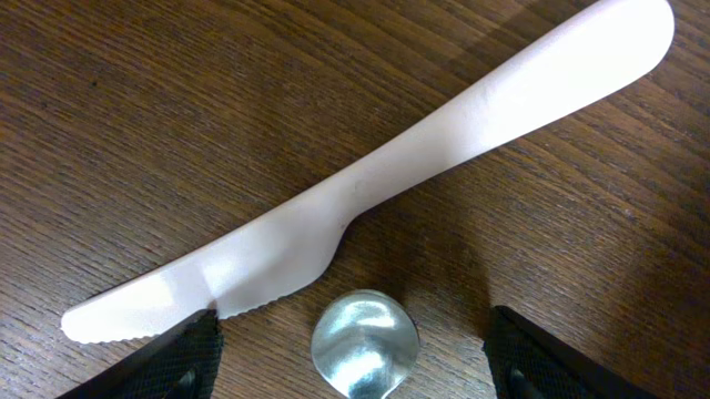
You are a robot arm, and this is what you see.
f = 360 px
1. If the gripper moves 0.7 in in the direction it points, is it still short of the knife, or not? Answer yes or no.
Yes
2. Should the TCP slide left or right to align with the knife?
Right
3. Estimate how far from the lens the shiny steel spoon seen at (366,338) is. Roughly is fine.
About 4 in
